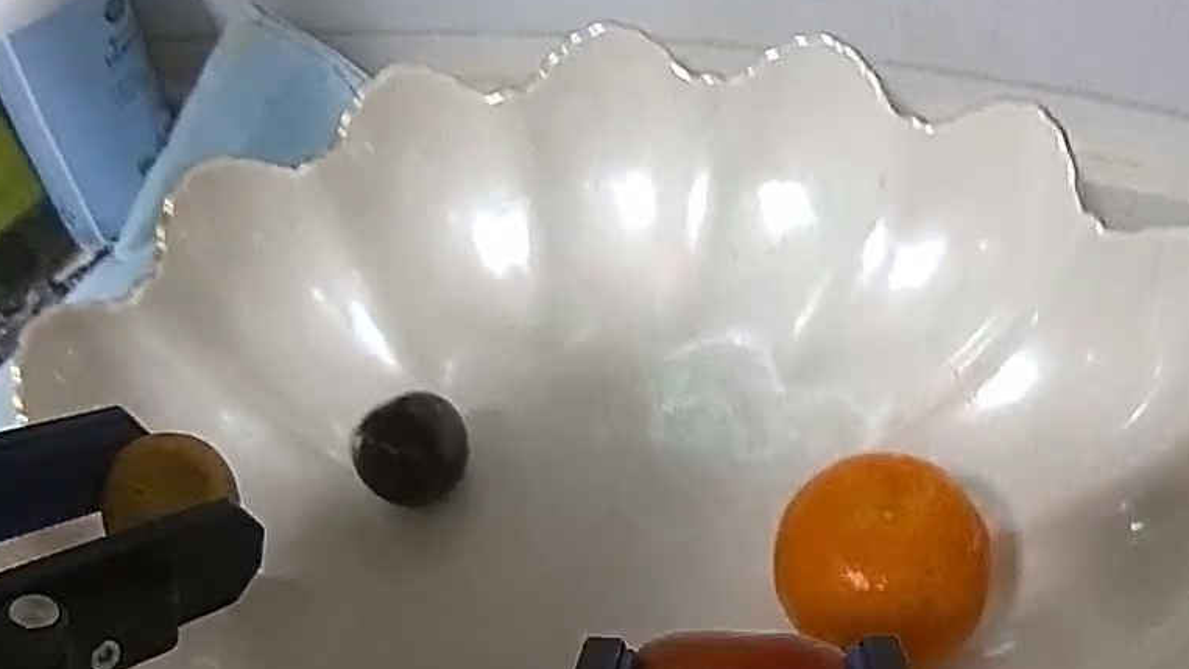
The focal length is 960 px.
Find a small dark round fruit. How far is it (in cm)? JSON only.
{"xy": [409, 448], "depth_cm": 21.6}
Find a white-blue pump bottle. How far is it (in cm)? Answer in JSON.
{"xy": [50, 33], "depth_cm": 24.5}
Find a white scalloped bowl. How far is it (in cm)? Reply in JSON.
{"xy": [1130, 329], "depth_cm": 19.9}
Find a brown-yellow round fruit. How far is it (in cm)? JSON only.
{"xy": [169, 477], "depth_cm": 13.8}
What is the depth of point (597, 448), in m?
0.239
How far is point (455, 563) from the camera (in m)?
0.218
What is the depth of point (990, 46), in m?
0.252
